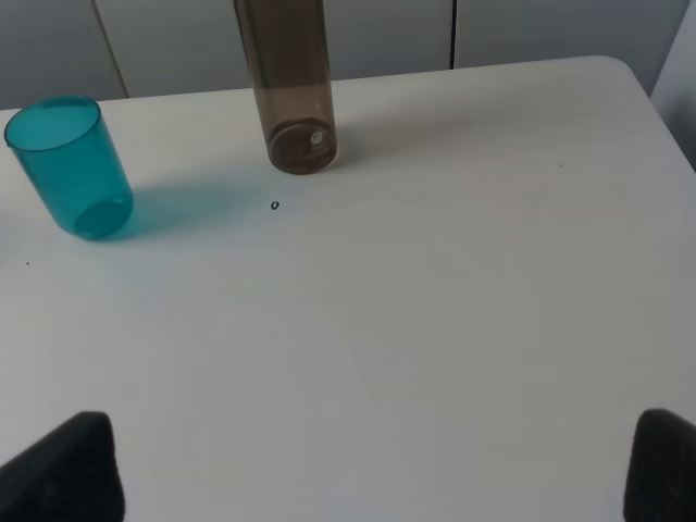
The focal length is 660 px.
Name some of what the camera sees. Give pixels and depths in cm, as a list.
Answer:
- teal cup [73, 165]: 40.1 cm

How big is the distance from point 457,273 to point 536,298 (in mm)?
49

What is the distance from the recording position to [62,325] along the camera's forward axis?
0.396 m

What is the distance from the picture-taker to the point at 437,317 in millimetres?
383

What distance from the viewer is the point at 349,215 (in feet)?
1.465

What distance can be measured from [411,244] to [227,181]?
5.76 inches

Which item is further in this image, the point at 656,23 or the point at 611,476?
the point at 656,23

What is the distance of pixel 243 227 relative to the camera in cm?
44.4

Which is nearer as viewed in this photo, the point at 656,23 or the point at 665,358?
the point at 665,358

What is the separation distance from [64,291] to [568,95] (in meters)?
0.396

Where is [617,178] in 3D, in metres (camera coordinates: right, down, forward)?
(0.182, -0.057, 0.456)

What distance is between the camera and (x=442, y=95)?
0.537 meters

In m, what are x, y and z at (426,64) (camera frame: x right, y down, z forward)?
(0.079, -0.204, 0.687)

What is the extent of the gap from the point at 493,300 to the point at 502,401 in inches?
2.67

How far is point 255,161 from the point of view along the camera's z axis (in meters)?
0.492

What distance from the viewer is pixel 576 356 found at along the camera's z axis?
360 millimetres

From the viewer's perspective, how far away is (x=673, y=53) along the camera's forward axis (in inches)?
26.39
